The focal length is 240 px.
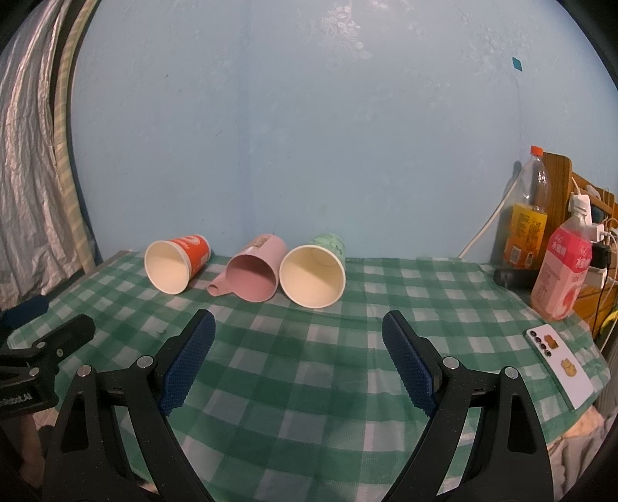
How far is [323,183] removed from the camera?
1.302 feet

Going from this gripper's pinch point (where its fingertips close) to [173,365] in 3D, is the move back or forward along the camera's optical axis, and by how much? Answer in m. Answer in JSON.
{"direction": "back", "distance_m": 0.062}

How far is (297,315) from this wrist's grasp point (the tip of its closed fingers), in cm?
17.7

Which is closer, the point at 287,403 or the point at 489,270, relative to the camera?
the point at 287,403

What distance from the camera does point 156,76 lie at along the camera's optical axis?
33.0 centimetres

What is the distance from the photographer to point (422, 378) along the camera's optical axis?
0.07 meters

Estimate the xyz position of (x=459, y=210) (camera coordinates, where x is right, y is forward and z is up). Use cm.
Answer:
(30.9, 38.0, 7.8)

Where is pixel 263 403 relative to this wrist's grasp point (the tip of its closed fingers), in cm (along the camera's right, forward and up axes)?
(-3.3, 5.1, -10.0)

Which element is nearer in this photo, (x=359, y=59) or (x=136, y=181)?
(x=359, y=59)

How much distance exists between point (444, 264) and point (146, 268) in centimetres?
53.7

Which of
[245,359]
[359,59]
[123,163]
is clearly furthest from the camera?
[123,163]

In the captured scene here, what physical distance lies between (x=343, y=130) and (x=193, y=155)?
0.908 ft

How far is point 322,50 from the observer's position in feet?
0.98

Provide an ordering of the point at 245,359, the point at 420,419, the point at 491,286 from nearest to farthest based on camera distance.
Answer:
the point at 420,419
the point at 245,359
the point at 491,286

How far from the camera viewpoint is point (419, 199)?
15.19 inches

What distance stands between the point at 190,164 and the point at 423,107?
44.0 centimetres

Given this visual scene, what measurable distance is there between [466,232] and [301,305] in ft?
1.18

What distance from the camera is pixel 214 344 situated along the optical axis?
9.67 inches

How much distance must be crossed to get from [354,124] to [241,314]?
0.34 meters

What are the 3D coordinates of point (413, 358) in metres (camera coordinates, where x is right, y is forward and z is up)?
(0.042, 0.075, -0.040)

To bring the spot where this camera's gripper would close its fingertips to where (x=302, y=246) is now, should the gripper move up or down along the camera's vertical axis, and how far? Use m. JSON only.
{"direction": "up", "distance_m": 0.041}

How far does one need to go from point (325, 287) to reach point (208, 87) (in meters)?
0.41

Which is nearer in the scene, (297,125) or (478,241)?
(297,125)

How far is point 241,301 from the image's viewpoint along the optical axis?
1.071 ft

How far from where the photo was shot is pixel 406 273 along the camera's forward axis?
39.5 centimetres

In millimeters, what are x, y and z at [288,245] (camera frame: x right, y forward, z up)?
(-21, 450, 11)

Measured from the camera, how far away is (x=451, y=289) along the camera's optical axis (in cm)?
33.7
